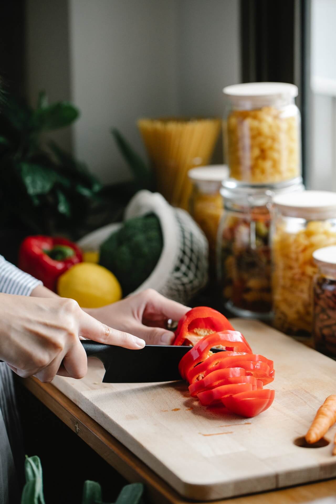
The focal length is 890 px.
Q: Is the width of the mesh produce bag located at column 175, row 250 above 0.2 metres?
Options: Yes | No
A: No
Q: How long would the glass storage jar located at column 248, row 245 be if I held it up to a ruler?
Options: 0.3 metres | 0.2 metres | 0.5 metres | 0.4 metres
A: 0.2 metres
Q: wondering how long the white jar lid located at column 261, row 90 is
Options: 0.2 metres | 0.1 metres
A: 0.1 metres
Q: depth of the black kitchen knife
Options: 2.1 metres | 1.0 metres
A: 1.0 metres
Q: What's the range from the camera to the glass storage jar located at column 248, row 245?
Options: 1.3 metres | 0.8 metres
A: 1.3 metres
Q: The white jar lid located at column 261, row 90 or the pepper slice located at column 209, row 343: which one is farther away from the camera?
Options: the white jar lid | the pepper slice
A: the white jar lid
